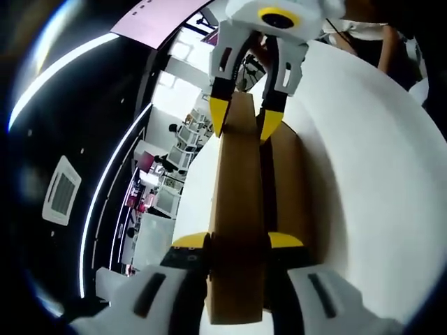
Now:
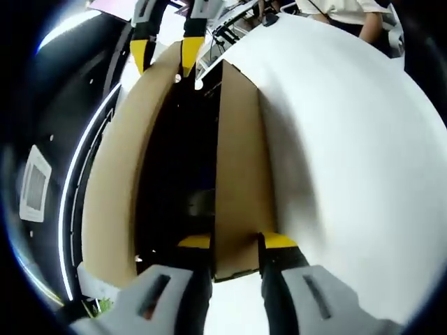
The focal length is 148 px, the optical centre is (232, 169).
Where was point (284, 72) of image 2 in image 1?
[321, 119]
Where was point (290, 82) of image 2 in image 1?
[328, 132]
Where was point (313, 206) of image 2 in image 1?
[339, 255]
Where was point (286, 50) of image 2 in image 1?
[320, 90]
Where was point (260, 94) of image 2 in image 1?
[299, 142]
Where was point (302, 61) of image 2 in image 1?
[338, 106]
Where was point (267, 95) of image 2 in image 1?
[306, 144]
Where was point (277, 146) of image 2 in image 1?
[315, 199]
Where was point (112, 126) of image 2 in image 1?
moved
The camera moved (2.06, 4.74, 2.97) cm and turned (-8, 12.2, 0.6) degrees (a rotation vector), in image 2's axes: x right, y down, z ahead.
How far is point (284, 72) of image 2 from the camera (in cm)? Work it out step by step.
Same point in image 1: (321, 119)
Lens distortion: too large to triangulate
Depth: about 21.9 cm
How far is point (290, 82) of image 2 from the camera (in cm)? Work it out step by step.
Same point in image 1: (328, 132)
Lens distortion: too large to triangulate
Depth: about 20.3 cm
